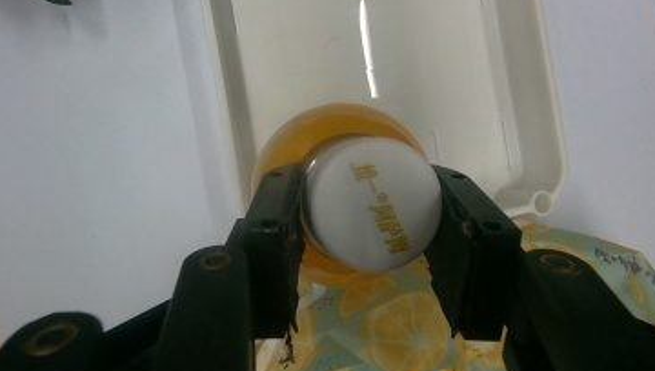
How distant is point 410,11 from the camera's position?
264 mm

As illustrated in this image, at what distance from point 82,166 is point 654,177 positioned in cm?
40.7

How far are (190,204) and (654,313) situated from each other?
27.6 cm

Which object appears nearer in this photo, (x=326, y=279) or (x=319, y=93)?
(x=326, y=279)

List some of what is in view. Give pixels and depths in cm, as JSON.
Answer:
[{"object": "cloth", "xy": [382, 324], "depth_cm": 18.7}, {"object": "bottle cap", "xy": [373, 202], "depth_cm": 9.2}, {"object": "tray floor", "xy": [430, 62], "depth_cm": 26.7}]

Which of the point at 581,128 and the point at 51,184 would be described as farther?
the point at 581,128

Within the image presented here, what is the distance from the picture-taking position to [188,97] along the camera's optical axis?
23.7cm

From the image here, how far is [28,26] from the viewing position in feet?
0.72

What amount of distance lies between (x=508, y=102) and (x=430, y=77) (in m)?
0.06

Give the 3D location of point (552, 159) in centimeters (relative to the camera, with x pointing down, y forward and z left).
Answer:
(-1.7, 25.7, -14.6)

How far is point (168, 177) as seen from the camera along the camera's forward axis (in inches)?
9.26

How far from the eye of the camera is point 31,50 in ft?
0.72

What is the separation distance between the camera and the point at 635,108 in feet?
1.01

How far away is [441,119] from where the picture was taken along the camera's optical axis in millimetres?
268

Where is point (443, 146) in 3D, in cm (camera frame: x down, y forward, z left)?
(-2.7, 26.9, -7.8)

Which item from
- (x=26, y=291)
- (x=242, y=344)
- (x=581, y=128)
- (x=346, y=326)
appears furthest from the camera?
(x=581, y=128)

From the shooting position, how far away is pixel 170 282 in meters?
0.24

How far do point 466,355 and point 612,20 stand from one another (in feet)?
0.90
